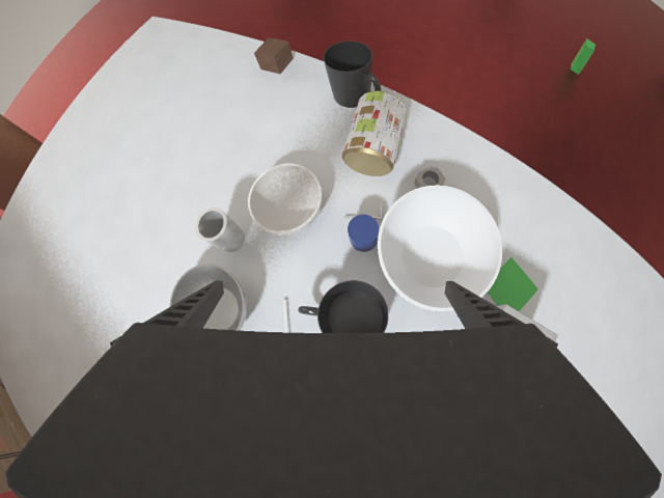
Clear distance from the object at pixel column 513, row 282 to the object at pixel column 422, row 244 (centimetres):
3.0 cm
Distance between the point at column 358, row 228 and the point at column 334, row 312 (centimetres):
11.5 cm
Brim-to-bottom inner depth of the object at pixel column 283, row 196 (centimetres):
3.9 cm
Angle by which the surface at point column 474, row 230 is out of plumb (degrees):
33 deg
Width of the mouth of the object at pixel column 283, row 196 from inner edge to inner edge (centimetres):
9.7 cm
